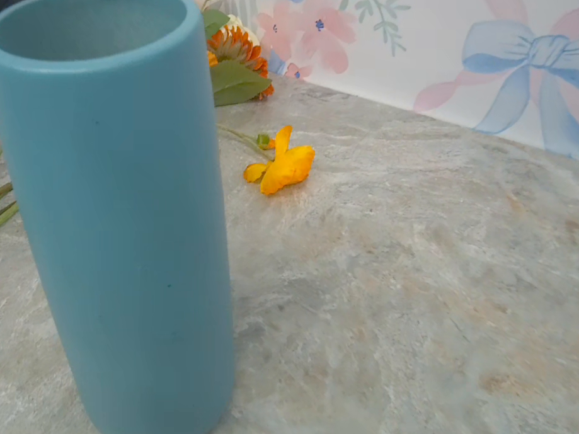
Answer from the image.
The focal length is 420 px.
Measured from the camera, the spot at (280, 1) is 59.5cm away.
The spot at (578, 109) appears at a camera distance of 50.7cm.
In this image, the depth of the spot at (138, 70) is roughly 10.8cm.
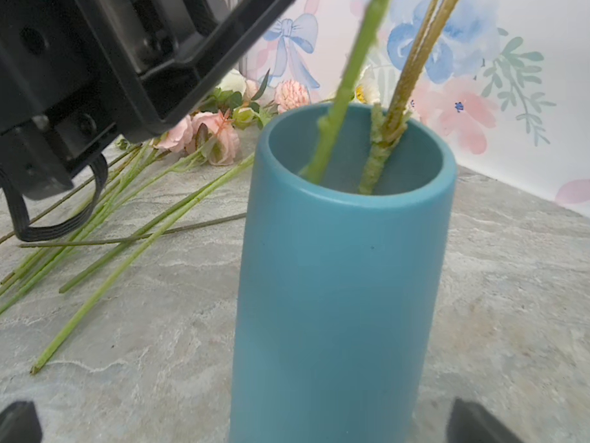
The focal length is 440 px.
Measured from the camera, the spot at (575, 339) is 39.1cm away.
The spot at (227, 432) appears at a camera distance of 30.4cm.
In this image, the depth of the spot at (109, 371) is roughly 32.7cm.
